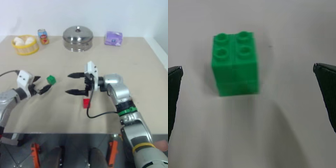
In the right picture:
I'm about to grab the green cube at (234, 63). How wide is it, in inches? 1.2 inches
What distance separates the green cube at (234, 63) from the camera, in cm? 12.6 centimetres
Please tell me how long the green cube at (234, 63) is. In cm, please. 4.7 centimetres
